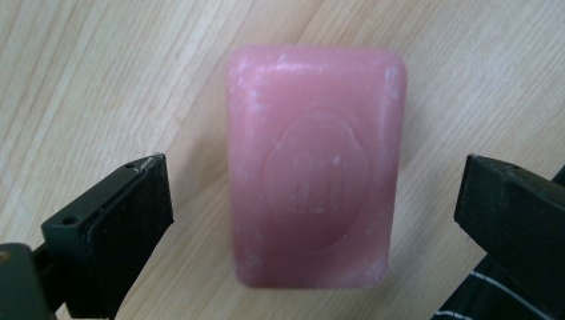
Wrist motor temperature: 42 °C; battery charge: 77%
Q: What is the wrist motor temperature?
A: 42 °C
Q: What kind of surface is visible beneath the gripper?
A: It is a light surface with a wood grain.
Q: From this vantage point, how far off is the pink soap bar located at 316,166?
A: The pink soap bar located at 316,166 sits 8.2 cm from the camera.
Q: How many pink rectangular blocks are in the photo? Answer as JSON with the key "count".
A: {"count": 1}
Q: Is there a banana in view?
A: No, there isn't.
